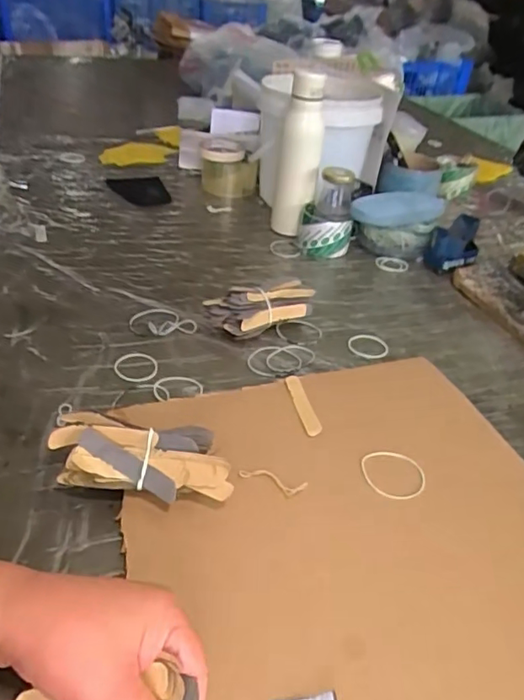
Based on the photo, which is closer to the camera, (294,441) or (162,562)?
(162,562)

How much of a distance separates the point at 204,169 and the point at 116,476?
0.723 meters

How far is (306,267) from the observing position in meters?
0.827

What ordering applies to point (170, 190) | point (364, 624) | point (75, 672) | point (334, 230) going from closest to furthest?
point (75, 672) → point (364, 624) → point (334, 230) → point (170, 190)

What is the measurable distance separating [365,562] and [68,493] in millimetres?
241

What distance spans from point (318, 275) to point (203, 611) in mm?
531

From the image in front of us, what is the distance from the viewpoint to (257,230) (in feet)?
2.998

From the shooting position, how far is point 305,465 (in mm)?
484

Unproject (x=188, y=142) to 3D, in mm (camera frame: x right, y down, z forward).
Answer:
(-138, -388, 1034)

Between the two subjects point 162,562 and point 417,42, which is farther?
point 417,42

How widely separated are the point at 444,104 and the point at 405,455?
2022 mm

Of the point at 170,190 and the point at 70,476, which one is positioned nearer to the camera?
the point at 70,476

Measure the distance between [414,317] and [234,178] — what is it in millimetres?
455

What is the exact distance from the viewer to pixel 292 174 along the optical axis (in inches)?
37.62

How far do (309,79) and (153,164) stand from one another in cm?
47.0

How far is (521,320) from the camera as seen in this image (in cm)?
71.9

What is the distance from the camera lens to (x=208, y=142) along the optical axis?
40.21 inches

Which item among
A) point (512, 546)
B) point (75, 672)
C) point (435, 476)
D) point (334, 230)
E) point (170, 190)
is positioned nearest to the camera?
point (75, 672)

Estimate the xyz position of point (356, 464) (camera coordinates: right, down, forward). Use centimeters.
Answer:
(8.6, 10.3, 49.8)

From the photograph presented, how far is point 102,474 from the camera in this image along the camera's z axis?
1.403 ft

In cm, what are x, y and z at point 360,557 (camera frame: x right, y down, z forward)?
(7.5, 15.7, 41.8)

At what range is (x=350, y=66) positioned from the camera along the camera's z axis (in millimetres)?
1136

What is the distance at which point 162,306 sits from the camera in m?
0.688
